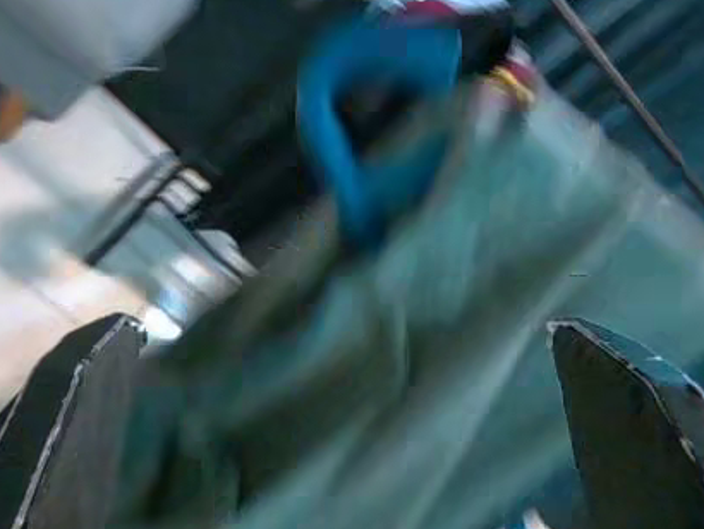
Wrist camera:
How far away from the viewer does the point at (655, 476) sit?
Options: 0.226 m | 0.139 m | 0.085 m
0.085 m
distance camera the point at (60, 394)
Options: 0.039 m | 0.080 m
0.080 m
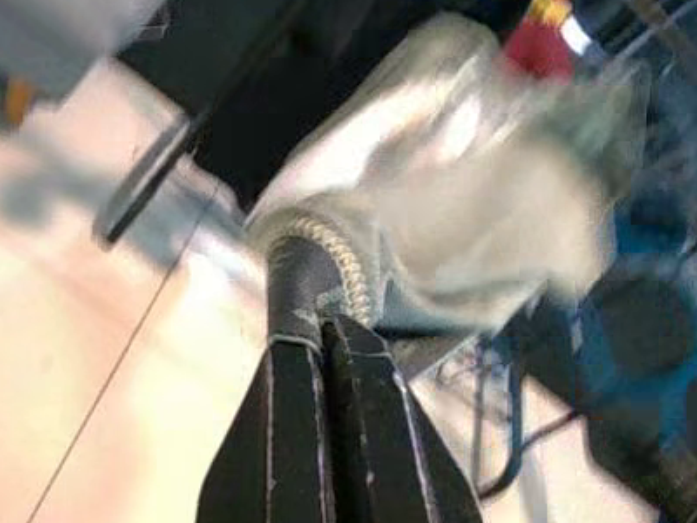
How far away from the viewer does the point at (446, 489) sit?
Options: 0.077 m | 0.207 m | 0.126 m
0.077 m
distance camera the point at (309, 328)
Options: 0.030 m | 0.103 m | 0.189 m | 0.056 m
0.103 m
